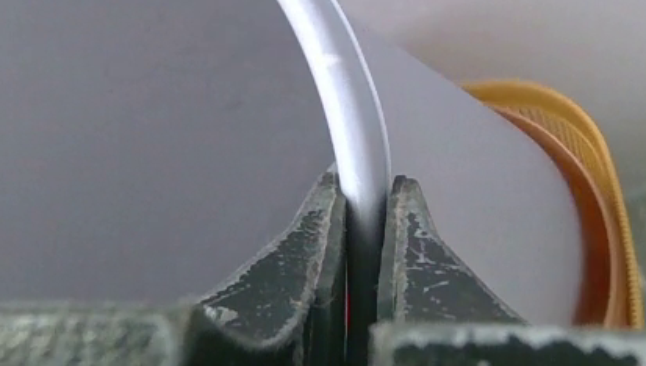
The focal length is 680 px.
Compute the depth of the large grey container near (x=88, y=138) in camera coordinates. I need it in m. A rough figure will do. ~0.22 m.
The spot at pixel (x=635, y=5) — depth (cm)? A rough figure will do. ~54 cm.
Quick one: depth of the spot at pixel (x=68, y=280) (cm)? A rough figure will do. ~23 cm.
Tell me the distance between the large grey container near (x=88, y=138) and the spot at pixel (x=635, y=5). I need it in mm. ~486 mm.
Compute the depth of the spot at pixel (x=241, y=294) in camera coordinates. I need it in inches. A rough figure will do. ~3 in.
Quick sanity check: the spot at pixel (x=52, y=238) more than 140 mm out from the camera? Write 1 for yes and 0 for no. 1
